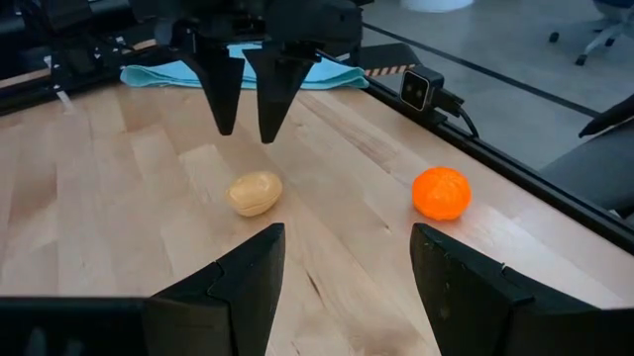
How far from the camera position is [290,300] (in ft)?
0.855

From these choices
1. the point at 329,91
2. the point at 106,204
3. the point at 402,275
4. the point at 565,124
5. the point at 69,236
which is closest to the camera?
the point at 402,275

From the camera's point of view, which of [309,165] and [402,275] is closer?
[402,275]

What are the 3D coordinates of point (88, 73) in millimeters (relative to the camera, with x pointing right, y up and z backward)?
(-410, 191, -563)

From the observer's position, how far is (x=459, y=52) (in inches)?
92.12

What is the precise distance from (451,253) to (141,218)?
1.122ft

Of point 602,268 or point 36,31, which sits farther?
point 36,31

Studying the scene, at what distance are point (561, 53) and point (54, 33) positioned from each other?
278.2 centimetres

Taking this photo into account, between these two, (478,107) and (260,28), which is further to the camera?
(478,107)

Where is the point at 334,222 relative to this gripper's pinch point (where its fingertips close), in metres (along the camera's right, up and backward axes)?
(0.004, -0.022, -0.203)

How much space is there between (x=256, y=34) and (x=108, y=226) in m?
0.251

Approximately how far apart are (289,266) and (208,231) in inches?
3.72

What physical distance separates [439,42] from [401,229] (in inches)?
103.11

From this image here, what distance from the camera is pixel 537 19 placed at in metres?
2.671

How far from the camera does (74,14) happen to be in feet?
1.648

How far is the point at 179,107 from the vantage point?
0.499m

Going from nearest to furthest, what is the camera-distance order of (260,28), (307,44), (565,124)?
(307,44), (260,28), (565,124)

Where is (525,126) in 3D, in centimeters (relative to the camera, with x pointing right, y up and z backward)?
(107.6, 28.9, -166.5)

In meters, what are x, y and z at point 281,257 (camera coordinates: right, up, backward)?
(-0.012, -0.023, -0.097)

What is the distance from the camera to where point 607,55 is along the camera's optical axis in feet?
6.991

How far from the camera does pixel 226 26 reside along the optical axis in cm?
24.6

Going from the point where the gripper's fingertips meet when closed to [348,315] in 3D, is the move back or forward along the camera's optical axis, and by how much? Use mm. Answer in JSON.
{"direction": "forward", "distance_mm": 138}

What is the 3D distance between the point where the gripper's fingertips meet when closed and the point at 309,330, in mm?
164

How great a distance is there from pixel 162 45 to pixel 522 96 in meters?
2.100

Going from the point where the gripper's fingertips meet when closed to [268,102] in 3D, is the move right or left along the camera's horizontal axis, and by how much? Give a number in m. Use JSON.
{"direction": "left", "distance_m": 0.051}

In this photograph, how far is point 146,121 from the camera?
47.8 centimetres

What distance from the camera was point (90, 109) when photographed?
20.52 inches
